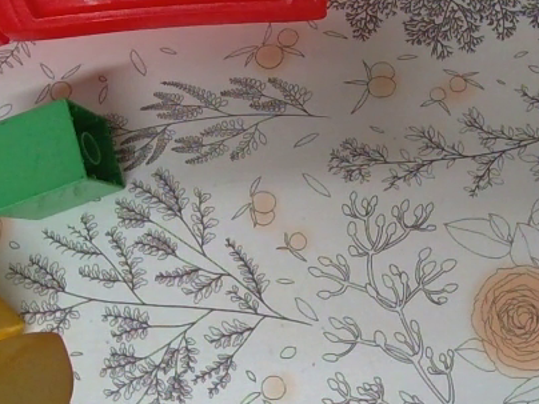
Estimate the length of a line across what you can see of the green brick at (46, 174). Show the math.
Actual size: about 4.1 cm
Opposite edges: (26, 113), (58, 212)
Size in pixels = sqrt((58 - 26)^2 + (212 - 113)^2) = 104 px
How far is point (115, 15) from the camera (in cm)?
18.6
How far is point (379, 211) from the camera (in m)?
0.20
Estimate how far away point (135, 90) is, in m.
0.22
